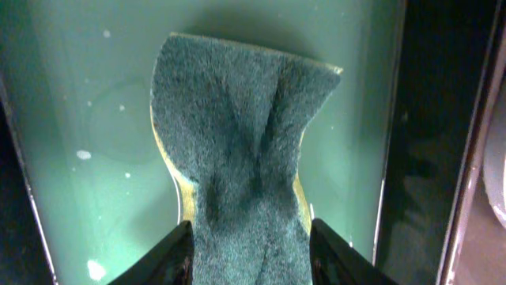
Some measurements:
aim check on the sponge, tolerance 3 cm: no
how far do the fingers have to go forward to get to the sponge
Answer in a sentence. The forward distance from the fingertips along the tool axis to the sponge is 2.3 cm.
